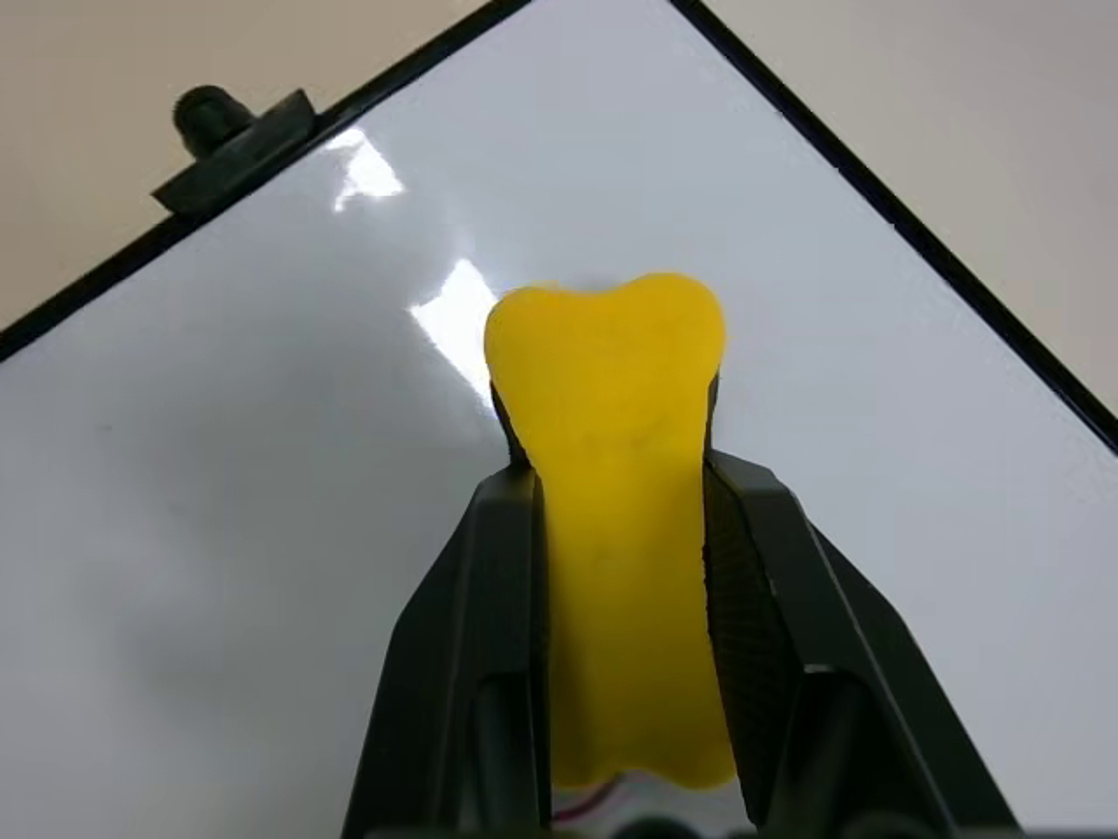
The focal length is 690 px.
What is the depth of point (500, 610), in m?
0.067
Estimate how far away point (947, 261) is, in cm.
12.2
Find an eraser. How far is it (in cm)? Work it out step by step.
Location: (612, 526)
Edge pixels: (604, 290), (614, 774)
Apparent span = √((614 - 604)² + (774 - 290)²) = 484 px
True span ≈ 6.5 cm
Depth = focal length · true span / apparent span = 690 · 6.5 / 484 = 9.3 cm
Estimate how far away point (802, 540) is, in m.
0.072
